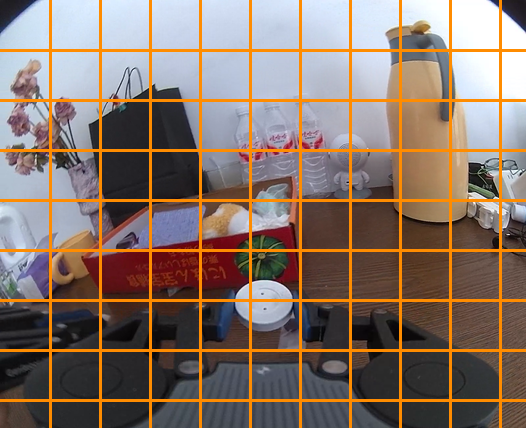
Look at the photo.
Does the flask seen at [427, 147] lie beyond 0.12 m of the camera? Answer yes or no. yes
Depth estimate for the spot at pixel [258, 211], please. 0.372 m
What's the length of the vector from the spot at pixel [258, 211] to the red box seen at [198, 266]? 0.138 m
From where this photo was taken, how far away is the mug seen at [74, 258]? 0.395 m
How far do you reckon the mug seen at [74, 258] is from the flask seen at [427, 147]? 0.664 m
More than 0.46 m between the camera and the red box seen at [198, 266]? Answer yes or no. no
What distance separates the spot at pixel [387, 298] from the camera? 0.214 m
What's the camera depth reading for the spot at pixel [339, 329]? 0.077 m
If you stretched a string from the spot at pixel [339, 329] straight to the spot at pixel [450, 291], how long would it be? 0.203 m
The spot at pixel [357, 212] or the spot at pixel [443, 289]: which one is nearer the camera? the spot at pixel [443, 289]
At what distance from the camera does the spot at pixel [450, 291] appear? 0.192 m
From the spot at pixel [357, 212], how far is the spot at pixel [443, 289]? 0.235 m
